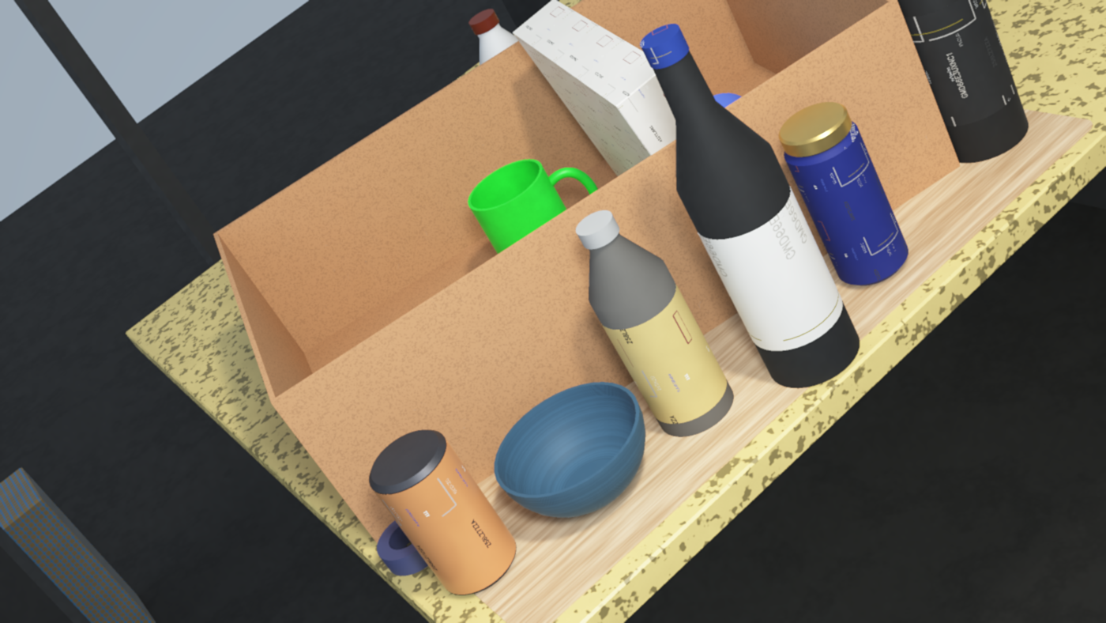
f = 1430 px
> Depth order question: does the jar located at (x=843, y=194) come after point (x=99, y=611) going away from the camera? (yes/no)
no
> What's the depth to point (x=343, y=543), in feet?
8.7 feet
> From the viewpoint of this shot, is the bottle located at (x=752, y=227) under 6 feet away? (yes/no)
yes
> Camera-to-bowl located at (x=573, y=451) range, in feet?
3.8 feet
